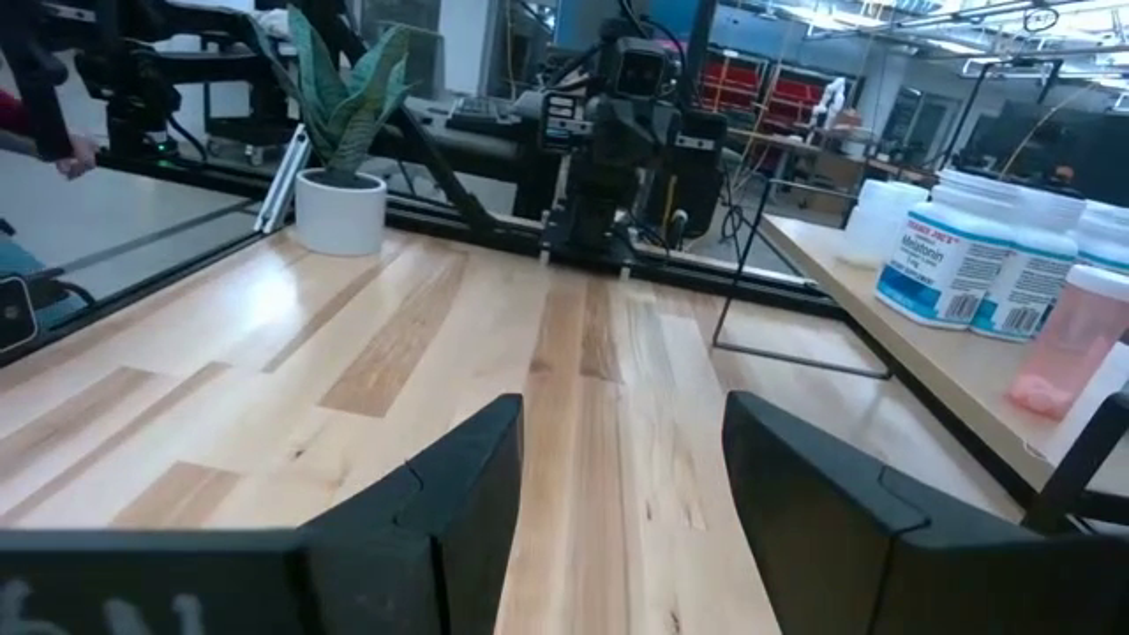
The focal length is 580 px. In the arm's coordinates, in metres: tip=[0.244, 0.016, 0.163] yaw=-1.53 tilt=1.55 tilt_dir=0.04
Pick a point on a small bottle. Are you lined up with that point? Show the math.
Small bottle: at (1016, 306)
Spot straight below the gripper: below the image
Error right in the image ≈ 0.256 m
Error up in the image ≈ 0.219 m
Image right, in the arm's axes = (cos(yaw), sin(yaw)) = (cos(-1.53), sin(-1.53)) = (0.041, -0.999)
Image up, in the arm's axes = (-sin(yaw), cos(yaw)) = (0.999, 0.041)
Move = error right × image right + error up × image up = 0.256 × (0.041, -0.999) + 0.219 × (0.999, 0.041) = (0.229, -0.247) m
New position = tip + move = (0.244, 0.016) + (0.229, -0.247) = (0.473, -0.231) m
Distance to move = √(0.229² + (-0.247)²) = 0.337 m
Lined up (within 0.02 m)? 0.337 ≥ 0.02, so no
